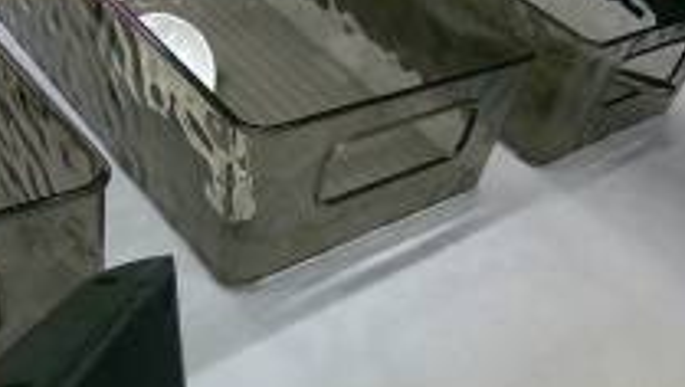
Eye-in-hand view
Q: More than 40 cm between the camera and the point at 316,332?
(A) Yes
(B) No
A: (B)
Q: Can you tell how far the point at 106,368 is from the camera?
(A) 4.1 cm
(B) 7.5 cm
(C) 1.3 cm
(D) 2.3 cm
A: (B)
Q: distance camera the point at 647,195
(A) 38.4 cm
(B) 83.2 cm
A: (A)
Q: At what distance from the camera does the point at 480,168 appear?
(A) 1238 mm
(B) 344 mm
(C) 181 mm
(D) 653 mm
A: (B)
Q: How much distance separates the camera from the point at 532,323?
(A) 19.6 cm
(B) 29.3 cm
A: (B)
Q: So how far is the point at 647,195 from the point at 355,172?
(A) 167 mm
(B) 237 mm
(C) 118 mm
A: (A)
